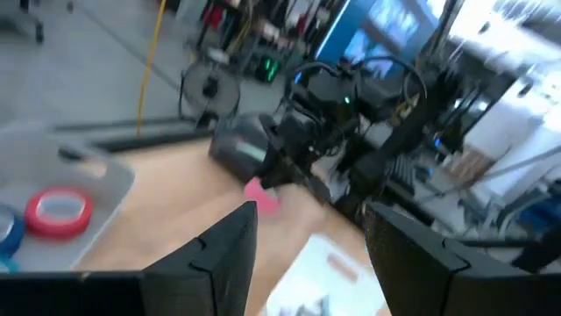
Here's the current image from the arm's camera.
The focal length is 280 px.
Prompt: Splitting the photo down the middle, which half would be wrong to throw away if the red tape roll at (51,225) is needed, left or right?
Response: left

Prompt: If a printed copy of the photo were rotated by 180 degrees once, where would the white tray at (36,170) be, left or right?
Response: right

Prompt: If this photo were flipped vertically, would the blue tape roll at (16,229) appear on the left or right side of the gripper?
Response: left

